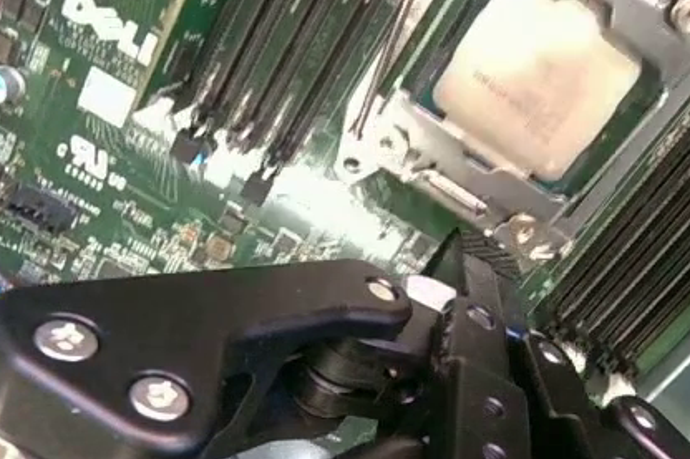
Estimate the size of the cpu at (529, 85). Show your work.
Real span ≈ 4.2 cm
Edge pixels: (487, 145), (586, 7)
Apparent span = √((586 − 487)² + (145 − 7)²) = 170 px
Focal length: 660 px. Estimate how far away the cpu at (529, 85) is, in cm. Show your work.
Distance from the camera = focal length × real span / apparent span = 660 × 4.2 / 170 = 16.3 cm
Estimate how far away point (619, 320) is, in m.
0.21
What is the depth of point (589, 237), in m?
0.20
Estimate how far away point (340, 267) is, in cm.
11.8
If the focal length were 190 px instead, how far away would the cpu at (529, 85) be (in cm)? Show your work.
Distance from the camera = focal length × real span / apparent span = 190 × 4.2 / 170 = 4.7 cm
